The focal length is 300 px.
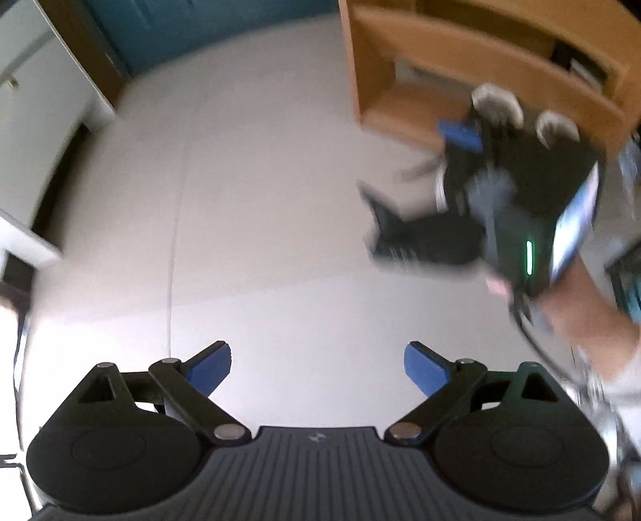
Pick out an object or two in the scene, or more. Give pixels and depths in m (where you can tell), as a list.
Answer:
- shelf (405,108): 0.453 m
- shoes (497,104)

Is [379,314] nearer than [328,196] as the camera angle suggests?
Yes

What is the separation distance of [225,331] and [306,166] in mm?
278

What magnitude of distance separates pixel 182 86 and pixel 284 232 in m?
0.651

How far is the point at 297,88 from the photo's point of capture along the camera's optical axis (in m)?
0.552

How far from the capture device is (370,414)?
0.987ft

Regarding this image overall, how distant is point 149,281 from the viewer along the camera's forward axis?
421mm

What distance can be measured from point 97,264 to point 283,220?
0.385 m

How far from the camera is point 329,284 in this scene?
370mm

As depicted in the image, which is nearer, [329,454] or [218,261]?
[329,454]

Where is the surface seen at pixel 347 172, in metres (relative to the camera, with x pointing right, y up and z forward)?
(0.042, 0.157, 0.437)

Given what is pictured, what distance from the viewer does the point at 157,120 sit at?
61.7 cm

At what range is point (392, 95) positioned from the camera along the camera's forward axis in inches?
18.45

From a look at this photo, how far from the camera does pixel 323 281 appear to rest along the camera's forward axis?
373 millimetres

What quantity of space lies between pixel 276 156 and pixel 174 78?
24.28 inches

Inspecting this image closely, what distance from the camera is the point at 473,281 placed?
343 mm

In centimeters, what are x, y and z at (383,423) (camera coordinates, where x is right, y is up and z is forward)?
(7.1, -16.2, 29.6)

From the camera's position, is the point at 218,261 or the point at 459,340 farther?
the point at 218,261
